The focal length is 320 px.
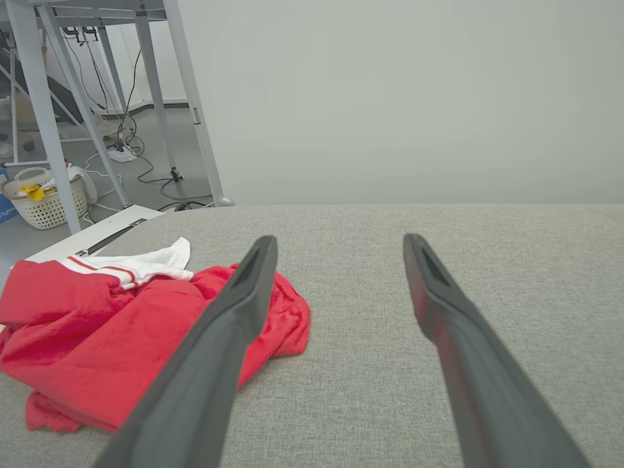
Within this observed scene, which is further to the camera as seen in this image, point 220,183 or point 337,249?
point 220,183

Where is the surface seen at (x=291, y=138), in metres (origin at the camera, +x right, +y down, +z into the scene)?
(-0.041, -0.189, 0.624)

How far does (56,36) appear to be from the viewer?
95.1cm

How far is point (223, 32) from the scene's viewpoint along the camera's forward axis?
1.765 ft

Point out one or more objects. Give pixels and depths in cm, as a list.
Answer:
- white basket [49,201]: 105.3 cm
- garment [101,325]: 21.7 cm

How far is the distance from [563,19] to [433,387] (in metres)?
0.580

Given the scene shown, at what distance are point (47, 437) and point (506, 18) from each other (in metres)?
0.712

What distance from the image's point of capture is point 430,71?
0.516m

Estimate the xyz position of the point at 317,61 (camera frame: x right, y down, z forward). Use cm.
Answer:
(0.9, -30.0, 53.7)

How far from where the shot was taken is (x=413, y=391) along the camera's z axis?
8.22 inches

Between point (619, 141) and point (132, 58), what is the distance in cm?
277.7

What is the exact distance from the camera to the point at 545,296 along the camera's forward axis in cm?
26.1

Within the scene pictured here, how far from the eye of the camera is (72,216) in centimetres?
93.4

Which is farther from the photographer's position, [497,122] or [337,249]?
[497,122]

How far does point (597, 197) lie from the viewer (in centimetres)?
58.3

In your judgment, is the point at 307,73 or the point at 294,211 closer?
the point at 294,211

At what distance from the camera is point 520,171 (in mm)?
581

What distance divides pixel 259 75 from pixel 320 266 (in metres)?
0.419
